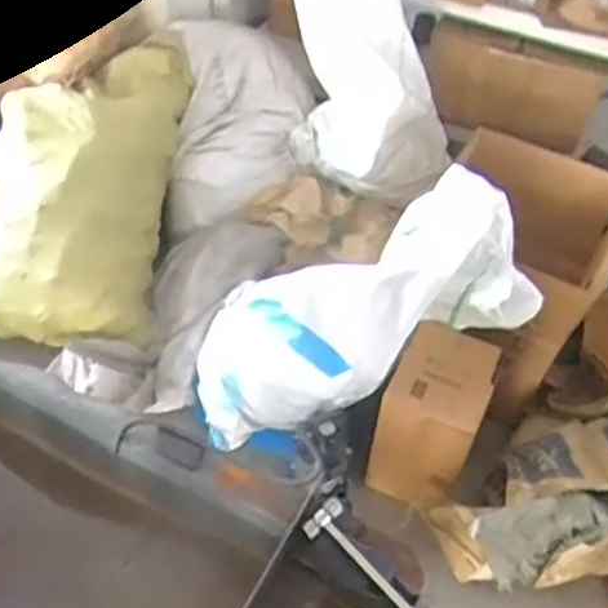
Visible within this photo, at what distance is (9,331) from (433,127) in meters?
1.05

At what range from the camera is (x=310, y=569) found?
656 millimetres

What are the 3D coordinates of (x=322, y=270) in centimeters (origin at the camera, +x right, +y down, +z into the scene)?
(3.2, -5.9, 135.1)

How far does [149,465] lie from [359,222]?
1.17 m

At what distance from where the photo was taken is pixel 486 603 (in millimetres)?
1391

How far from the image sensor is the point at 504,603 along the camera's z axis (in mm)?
1393

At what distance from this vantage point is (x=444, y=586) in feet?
4.62

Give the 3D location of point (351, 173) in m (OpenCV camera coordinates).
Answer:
(0.109, -0.299, 1.757)

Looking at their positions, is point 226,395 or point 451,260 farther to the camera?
point 226,395

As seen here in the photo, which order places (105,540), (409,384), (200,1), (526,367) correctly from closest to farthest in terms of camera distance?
(105,540), (409,384), (526,367), (200,1)

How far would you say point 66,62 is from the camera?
1.80m

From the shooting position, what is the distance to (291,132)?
1.86 m

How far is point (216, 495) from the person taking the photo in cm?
72.3

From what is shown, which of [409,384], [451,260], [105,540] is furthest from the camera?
[409,384]

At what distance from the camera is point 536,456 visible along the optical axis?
4.778 ft

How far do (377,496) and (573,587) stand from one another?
39.2 cm

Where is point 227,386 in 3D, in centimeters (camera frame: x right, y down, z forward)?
(-14.5, 15.7, 144.6)

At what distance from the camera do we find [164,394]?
1.65 meters

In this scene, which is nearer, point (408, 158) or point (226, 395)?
point (226, 395)

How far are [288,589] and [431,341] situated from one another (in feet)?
2.78

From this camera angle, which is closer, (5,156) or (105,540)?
(105,540)

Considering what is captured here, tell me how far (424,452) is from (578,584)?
37.1cm

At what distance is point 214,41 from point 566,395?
46.83 inches
